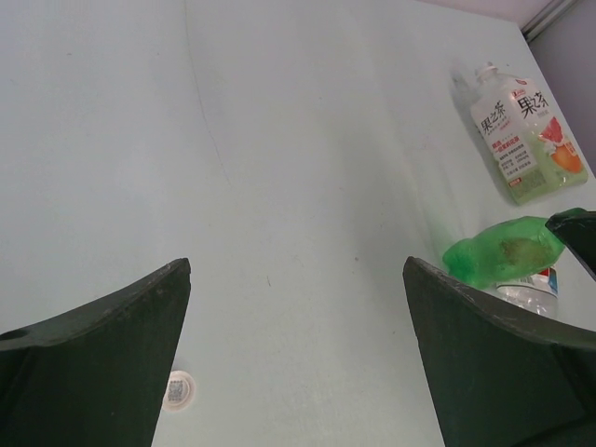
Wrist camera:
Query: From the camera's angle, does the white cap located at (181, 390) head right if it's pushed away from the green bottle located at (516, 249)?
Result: No
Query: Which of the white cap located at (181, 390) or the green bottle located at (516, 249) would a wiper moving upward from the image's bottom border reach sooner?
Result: The white cap
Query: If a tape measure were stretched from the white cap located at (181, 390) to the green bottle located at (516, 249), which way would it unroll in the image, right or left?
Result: Right
